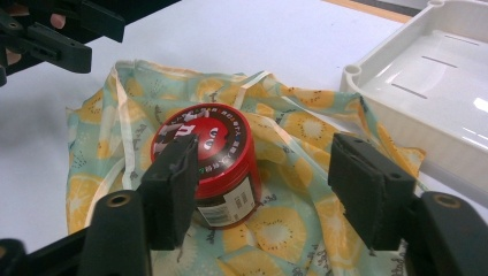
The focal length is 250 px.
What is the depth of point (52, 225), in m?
0.216
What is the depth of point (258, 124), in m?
0.198
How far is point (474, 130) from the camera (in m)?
0.216
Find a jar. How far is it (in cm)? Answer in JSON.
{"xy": [213, 167], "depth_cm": 14.1}
